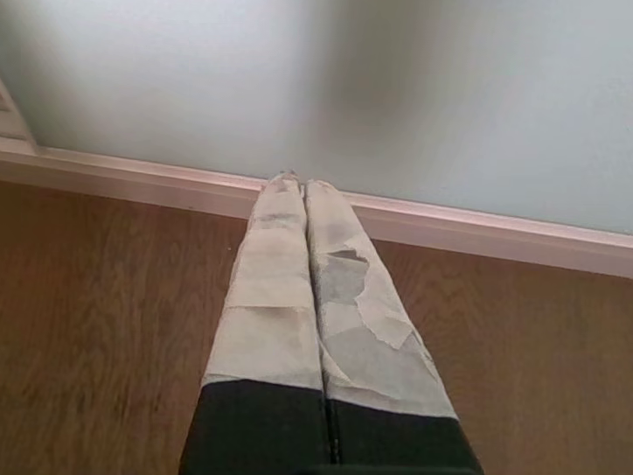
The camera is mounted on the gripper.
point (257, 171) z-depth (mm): 693
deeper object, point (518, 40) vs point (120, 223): point (120, 223)
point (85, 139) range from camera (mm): 657
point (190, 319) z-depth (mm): 676
